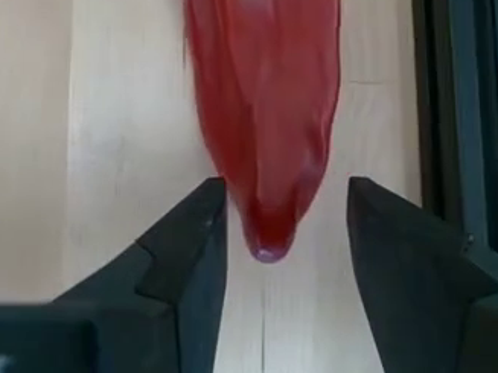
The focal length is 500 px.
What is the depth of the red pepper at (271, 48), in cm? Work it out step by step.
True size ≈ 3.6 cm
Edge pixels: (193, 63), (338, 36)
Size in the image = √((338 - 193)² + (63 - 36)²) = 147 px
Distance = focal length · true size / size in the image = 500 · 3.6 / 147 = 12.2 cm
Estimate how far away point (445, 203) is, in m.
0.136
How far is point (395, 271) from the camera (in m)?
0.081
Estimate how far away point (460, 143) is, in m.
0.134
